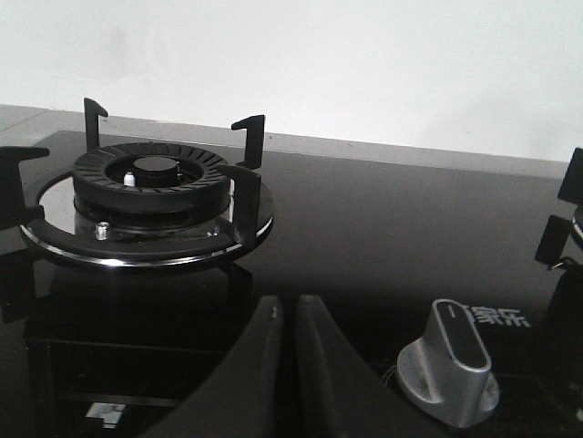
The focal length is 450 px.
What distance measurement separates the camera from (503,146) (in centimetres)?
61.1

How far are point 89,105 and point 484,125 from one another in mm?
478

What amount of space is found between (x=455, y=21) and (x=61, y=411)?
0.554m

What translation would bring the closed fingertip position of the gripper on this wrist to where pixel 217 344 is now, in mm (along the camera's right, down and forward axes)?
(-36, 36, 102)

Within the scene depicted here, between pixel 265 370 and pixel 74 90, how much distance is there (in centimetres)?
57.9

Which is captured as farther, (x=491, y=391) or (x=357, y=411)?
(x=491, y=391)

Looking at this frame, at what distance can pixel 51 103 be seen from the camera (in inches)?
22.44

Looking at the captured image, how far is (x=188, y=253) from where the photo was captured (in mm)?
274

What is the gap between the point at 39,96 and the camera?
1.857 feet

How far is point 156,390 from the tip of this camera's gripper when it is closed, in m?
0.103

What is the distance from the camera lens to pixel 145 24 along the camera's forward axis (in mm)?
536

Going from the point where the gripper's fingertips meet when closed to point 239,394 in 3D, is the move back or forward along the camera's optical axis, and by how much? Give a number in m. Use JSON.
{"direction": "back", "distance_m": 0.045}

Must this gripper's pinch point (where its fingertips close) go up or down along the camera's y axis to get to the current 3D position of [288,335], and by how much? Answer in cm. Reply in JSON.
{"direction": "down", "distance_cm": 3.6}

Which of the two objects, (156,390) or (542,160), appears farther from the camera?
(542,160)

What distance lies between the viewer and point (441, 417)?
0.605 ft

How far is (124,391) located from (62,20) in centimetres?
49.3

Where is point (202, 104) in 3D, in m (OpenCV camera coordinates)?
(-0.115, -0.123, 0.576)

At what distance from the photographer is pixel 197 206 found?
0.303 m

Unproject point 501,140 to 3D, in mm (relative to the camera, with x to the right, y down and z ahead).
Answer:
(281, -80, 608)

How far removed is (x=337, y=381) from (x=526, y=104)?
24.11 inches

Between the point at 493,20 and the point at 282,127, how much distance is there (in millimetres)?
285

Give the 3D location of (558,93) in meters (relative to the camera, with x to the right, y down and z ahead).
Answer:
(0.343, -0.138, 0.584)

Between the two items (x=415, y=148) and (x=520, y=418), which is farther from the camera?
(x=415, y=148)

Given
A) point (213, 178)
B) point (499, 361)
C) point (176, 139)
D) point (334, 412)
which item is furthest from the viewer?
point (176, 139)

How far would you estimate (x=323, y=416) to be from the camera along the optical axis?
0.067 metres

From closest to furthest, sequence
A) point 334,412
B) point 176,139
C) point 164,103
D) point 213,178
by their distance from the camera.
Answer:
point 334,412 < point 213,178 < point 176,139 < point 164,103

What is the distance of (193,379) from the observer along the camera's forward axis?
197 mm
